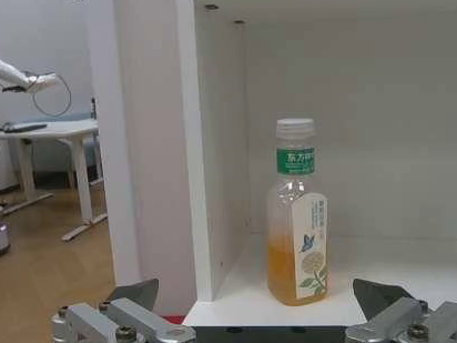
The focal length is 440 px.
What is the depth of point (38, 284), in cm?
226.8
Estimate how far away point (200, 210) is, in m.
0.475
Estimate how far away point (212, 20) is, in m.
0.492
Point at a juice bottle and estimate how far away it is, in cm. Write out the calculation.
Position in the image: (297, 213)
Opposite edges: (297, 119), (297, 305)
Apparent size = 305 − 119 = 186 px
Physical size ≈ 20.3 cm
Distance = focal length × physical size ÷ apparent size = 440 × 20.3 ÷ 186 = 48.0 cm
